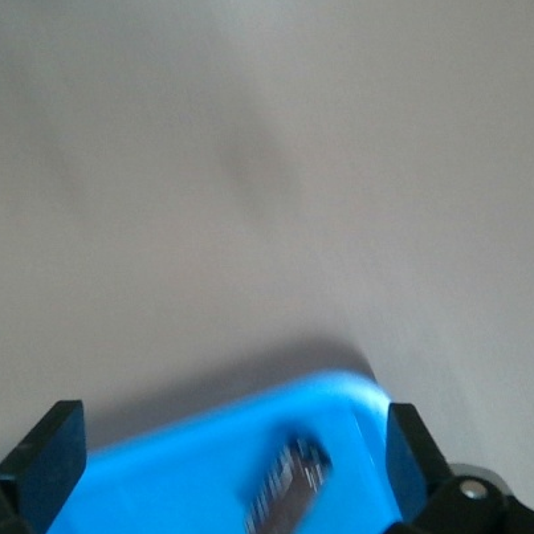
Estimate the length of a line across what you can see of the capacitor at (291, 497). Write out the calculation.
Actual size ≈ 2.9 cm
Edge pixels: (264, 482), (309, 507)
Apparent size = √((309 - 264)² + (507 - 482)²) = 51 px
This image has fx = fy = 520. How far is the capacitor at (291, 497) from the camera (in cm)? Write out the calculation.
Distance from the camera = focal length × actual size / apparent size = 520 × 2.9 / 51 = 29.6 cm
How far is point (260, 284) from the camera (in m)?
0.301
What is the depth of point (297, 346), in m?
0.306
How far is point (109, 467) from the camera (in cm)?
28.1
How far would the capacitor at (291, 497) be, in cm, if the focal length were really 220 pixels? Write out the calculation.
Distance from the camera = focal length × actual size / apparent size = 220 × 2.9 / 51 = 12.5 cm
